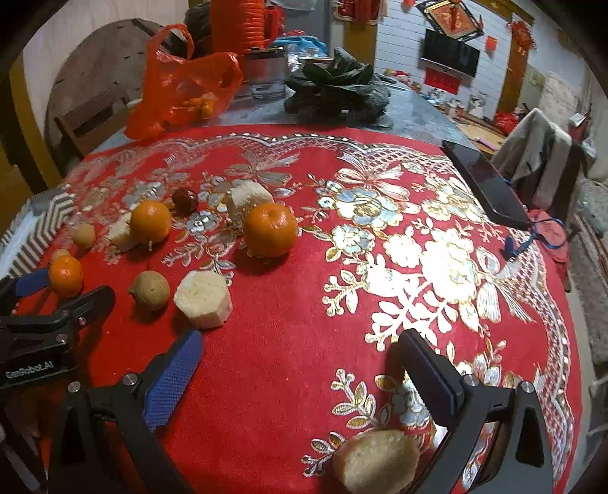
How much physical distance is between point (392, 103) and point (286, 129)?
0.31 m

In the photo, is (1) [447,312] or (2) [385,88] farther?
(2) [385,88]

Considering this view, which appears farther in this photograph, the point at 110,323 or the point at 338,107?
the point at 338,107

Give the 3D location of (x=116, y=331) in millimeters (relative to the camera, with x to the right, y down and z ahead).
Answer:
(-121, 46, 113)

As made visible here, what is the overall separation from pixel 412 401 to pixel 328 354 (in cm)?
5.2

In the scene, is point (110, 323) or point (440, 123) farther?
point (440, 123)

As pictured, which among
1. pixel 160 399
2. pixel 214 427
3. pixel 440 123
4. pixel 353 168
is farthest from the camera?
pixel 440 123

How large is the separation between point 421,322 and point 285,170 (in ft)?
0.56

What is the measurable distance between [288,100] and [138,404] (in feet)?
1.38

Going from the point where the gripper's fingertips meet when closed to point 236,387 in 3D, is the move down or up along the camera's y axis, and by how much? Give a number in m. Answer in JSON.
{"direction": "down", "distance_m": 0.025}

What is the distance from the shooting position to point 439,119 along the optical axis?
366 millimetres

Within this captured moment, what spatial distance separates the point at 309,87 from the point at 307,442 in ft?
1.31

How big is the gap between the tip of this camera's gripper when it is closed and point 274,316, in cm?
1.8

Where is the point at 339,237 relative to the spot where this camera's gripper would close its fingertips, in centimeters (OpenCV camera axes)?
(2.6, -5.3, 2.7)

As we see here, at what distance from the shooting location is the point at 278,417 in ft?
0.30

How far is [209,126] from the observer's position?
0.975ft

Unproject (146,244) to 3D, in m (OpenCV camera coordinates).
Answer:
(-0.112, -0.013, 0.144)

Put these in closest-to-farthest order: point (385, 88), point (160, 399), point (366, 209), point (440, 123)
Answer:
point (160, 399) < point (366, 209) < point (385, 88) < point (440, 123)

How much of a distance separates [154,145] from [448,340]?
1.377 feet

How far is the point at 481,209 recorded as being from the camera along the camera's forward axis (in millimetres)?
181

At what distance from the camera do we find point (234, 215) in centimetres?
14.5

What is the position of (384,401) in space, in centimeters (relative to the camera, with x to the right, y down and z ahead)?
(4.1, 6.8, 9.4)

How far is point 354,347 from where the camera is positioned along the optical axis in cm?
11.2

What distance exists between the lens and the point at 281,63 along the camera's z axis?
32.6cm

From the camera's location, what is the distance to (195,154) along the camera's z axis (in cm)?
24.0

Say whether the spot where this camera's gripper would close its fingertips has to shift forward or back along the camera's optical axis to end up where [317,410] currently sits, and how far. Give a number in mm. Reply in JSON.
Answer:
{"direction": "back", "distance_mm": 35}

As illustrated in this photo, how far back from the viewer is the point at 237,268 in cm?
14.2
